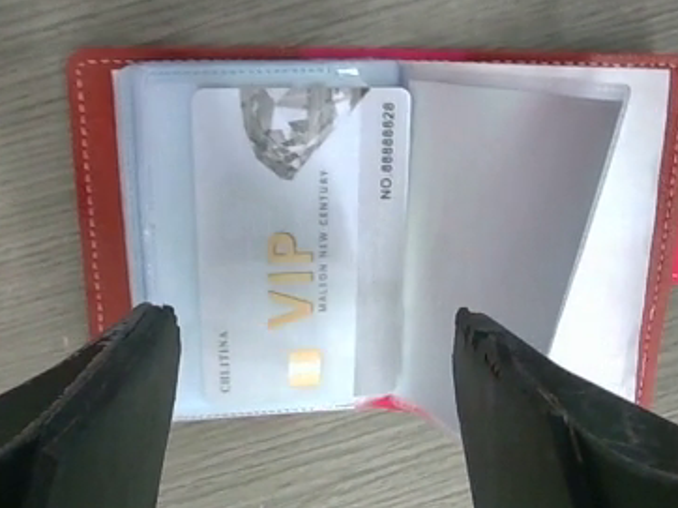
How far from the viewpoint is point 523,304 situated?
0.185 m

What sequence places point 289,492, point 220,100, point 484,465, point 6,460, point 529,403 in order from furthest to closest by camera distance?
point 289,492 > point 220,100 > point 484,465 > point 529,403 > point 6,460

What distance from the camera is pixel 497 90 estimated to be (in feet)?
0.599

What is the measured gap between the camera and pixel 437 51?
193mm

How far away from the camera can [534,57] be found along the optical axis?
0.194 metres

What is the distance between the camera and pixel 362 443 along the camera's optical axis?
0.227 m

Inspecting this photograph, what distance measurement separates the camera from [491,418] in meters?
0.117

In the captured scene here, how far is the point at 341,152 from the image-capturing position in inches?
7.31

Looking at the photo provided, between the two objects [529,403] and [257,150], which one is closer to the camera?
[529,403]

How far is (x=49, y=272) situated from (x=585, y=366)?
149 mm

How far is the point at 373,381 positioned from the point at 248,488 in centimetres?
5.4

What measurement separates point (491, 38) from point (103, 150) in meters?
0.105

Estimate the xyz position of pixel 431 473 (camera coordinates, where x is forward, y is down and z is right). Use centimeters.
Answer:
(23.4, 6.9, 2.9)

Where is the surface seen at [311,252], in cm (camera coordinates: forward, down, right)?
(19.2, -0.1, -0.7)

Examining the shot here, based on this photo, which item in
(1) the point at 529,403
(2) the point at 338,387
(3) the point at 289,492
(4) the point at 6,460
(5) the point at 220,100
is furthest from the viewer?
(3) the point at 289,492

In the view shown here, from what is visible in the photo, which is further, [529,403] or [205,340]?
[205,340]

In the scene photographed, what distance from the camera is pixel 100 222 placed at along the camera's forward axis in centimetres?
19.1

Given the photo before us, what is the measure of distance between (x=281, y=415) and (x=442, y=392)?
5.0cm

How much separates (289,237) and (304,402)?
49mm

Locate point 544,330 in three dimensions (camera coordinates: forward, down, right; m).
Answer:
(0.182, 0.019, 0.050)

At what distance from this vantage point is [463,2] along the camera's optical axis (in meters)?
0.190

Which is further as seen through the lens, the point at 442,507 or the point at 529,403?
the point at 442,507
